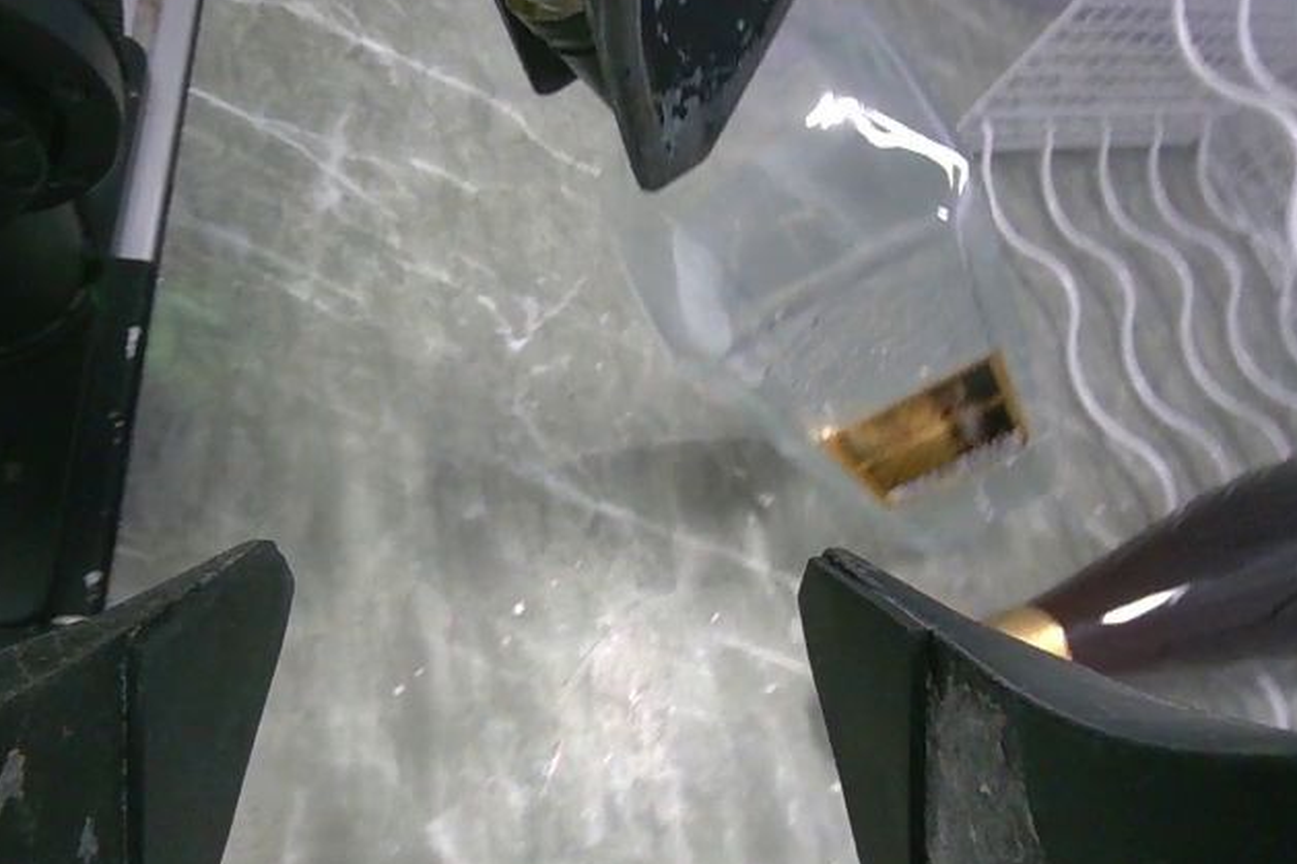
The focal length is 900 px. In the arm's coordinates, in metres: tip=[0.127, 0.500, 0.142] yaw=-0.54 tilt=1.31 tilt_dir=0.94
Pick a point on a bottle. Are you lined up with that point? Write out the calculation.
Bottle: at (1291, 559)
Spot straight below the gripper: (415, 695)
Error right in the image ≈ 0.293 m
Error up in the image ≈ 0.051 m
Image right, in the arm's axes = (cos(yaw), sin(yaw)) = (cos(-0.54), sin(-0.54)) = (0.858, -0.514)
Image up, in the arm's axes = (-sin(yaw), cos(yaw)) = (0.514, 0.858)
Move = error right · image right + error up · image up = 0.293 · (0.858, -0.514) + 0.051 · (0.514, 0.858) = (0.278, -0.107) m
Goal = tip + move = (0.127, 0.500) + (0.278, -0.107) = (0.405, 0.393) m
Length of the move = √(0.278² + (-0.107)²) = 0.298 m
Lined up (within 0.02 m)? 0.298 ≥ 0.02, so no
